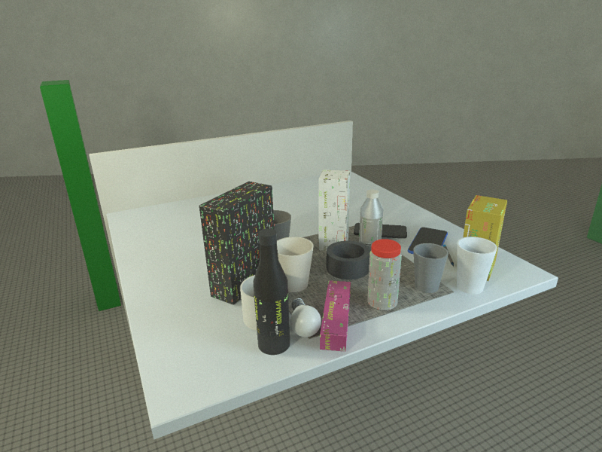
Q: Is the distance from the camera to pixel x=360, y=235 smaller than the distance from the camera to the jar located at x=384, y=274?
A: Nope
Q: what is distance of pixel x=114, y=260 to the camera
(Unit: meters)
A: Roughly 1.467 metres
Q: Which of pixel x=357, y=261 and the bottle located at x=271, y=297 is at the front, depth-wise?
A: The bottle located at x=271, y=297
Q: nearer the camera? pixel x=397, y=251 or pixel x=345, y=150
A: Pixel x=397, y=251
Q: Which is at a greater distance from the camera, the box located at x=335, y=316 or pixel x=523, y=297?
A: Pixel x=523, y=297
